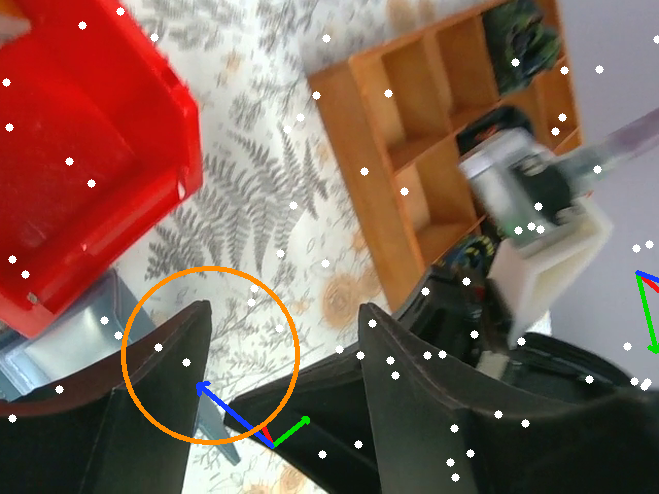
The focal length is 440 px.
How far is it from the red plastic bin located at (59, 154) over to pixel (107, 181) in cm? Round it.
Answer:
3 cm or so.
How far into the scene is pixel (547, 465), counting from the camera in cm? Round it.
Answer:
About 5 cm from the camera.
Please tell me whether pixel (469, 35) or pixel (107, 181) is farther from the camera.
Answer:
Pixel (469, 35) is further away.
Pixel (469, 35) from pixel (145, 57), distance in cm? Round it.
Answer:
roughly 33 cm
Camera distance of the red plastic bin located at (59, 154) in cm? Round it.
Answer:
Estimated at 22 cm.
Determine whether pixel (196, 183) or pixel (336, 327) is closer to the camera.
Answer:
Pretty sure it's pixel (196, 183).
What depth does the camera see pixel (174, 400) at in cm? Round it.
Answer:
I'd say 10 cm.
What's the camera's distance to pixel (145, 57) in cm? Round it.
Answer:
Maybe 18 cm.
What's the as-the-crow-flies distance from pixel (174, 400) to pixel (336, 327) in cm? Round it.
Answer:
Roughly 27 cm.
